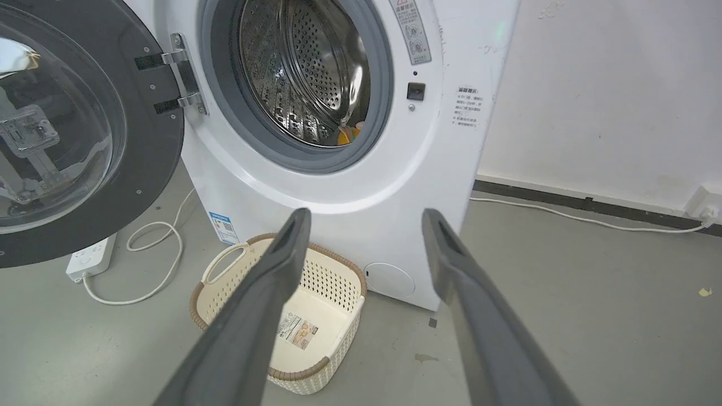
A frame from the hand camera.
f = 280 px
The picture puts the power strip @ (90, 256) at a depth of 75.3 centimetres.
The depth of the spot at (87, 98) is 38.6 centimetres.
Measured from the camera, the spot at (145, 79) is 43.6 centimetres away.
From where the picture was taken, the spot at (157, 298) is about 67.5 centimetres away.
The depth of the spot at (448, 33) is 29.8 centimetres.
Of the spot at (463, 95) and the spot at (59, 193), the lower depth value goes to the spot at (463, 95).
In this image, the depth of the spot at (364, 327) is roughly 60.8 centimetres.
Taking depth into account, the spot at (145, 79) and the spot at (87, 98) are 8.6 centimetres apart.
